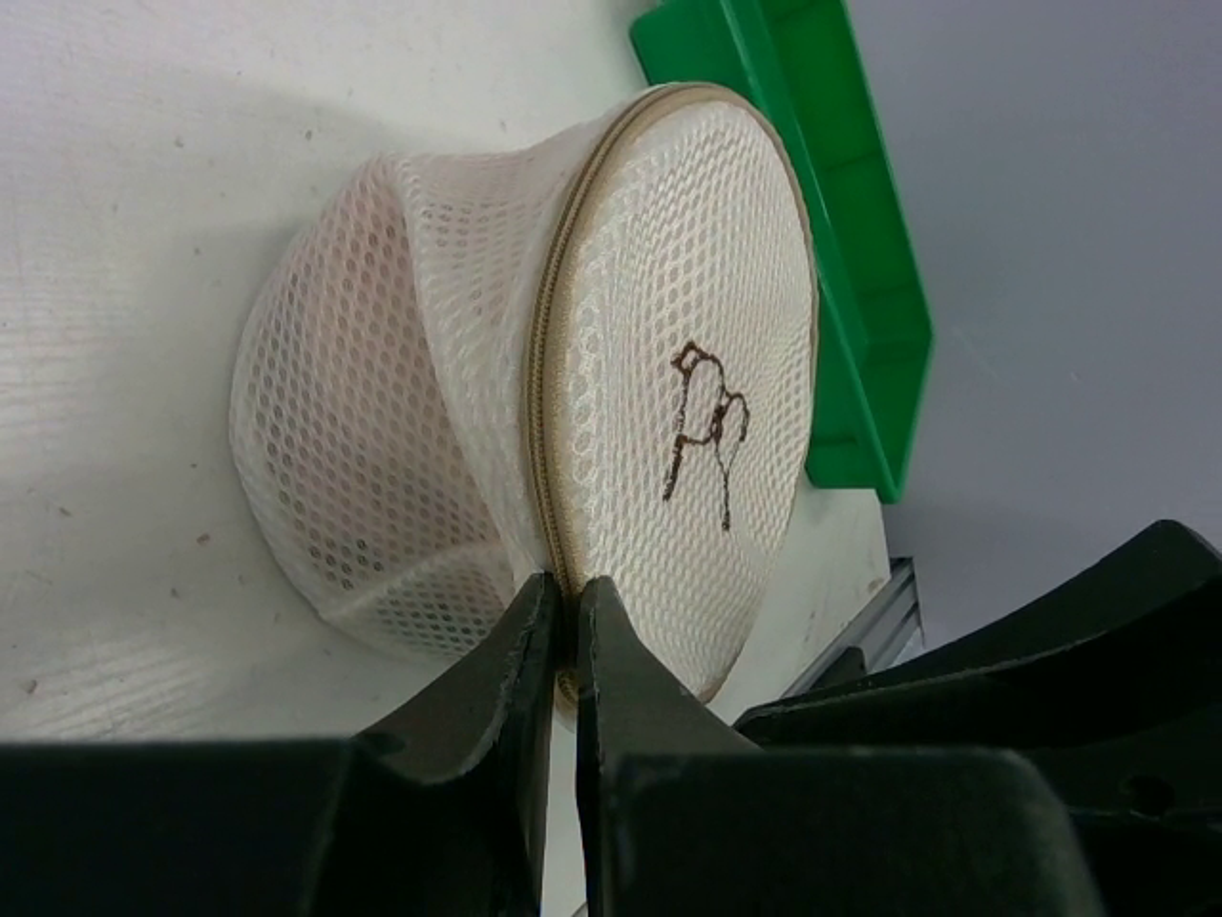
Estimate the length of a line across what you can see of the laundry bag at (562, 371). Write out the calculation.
True size ≈ 16.8 cm
Opposite edges: (247, 327), (810, 406)
Apparent size = √((810 - 247)² + (406 - 327)²) = 569 px
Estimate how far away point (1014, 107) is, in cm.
64.3
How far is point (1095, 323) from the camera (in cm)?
63.6
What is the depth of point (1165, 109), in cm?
58.7
